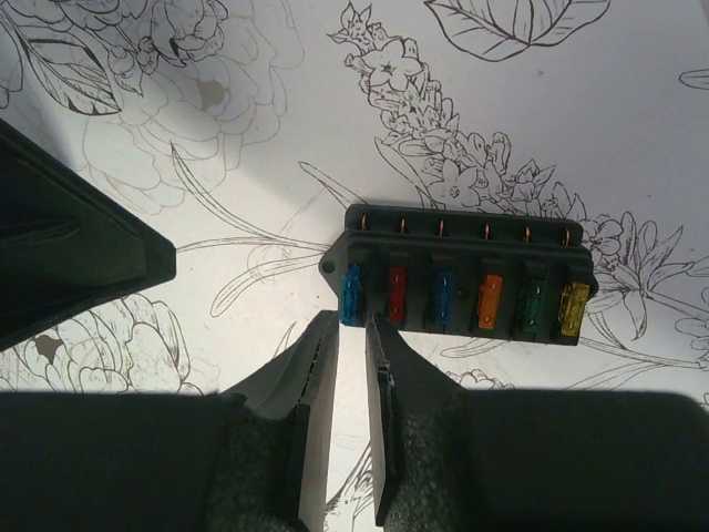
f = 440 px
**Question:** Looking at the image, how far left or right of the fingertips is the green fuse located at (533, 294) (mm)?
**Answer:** I'd say 70mm right.

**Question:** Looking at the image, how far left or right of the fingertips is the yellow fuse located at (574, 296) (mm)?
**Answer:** I'd say 84mm right.

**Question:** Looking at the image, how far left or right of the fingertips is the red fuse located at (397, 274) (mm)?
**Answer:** I'd say 20mm right.

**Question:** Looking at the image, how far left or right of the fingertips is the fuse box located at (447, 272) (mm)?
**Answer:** I'd say 39mm right.

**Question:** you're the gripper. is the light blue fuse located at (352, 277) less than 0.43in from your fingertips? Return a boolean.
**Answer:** False

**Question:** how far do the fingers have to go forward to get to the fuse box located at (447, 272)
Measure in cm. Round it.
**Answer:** Around 2cm to go.

